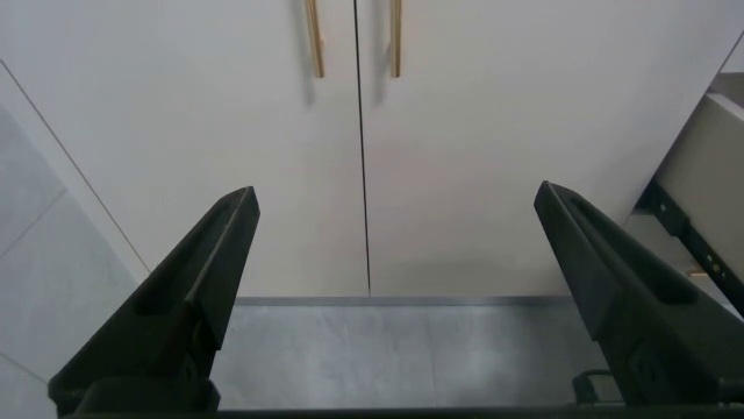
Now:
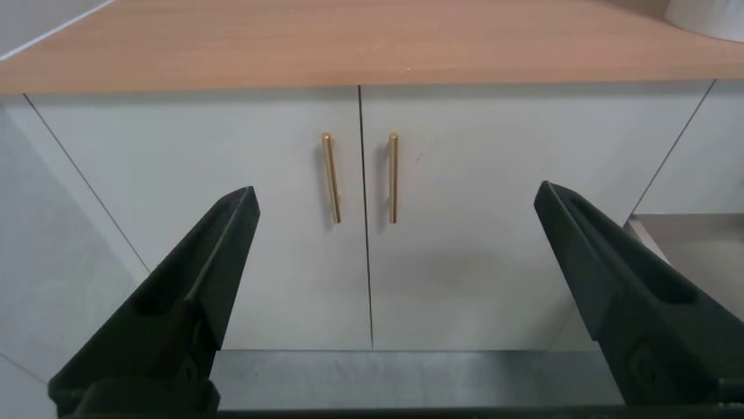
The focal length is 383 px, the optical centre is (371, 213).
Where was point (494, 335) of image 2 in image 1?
[517, 271]
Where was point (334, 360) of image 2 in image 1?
[324, 314]
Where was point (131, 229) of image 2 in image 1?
[50, 102]
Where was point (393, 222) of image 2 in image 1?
[396, 78]
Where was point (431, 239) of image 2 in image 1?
[444, 112]
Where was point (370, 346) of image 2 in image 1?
[366, 293]
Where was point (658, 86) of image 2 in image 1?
out of view
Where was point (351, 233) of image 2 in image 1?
[339, 102]
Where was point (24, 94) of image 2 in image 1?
out of view
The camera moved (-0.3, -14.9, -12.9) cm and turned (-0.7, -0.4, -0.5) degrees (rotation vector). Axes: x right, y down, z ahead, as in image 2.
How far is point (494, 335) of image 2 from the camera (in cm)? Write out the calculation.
Same point in image 1: (517, 271)
Lens distortion: small
With the camera's turn undone = (517, 271) rotated by (0.7, 0.4, 0.5) degrees = (519, 268)
Parallax in y = 268 − 335 = -67 px
Pixels from centre = 268 − 213 = 55 px
Depth = (focal length × move down − pixels from centre × move ahead) / parallax = (383 × (-14.9) − 55 × (-12.9)) / (-67) = (-5706.7 − (-709.5)) / (-67) = -4997.2 / (-67) = 74.6 cm
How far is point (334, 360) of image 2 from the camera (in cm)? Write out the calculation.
Same point in image 1: (324, 314)
Lens distortion: small
With the camera's turn undone = (324, 314) rotated by (0.7, 0.4, 0.5) degrees = (326, 309)
Parallax in y = 309 − 360 = -51 px
Pixels from centre = 309 − 213 = 96 px
Depth = (focal length × move down − pixels from centre × move ahead) / parallax = (383 × (-14.9) − 96 × (-12.9)) / (-51) = (-5706.7 − (-1238.4)) / (-51) = -4468.3 / (-51) = 87.6 cm
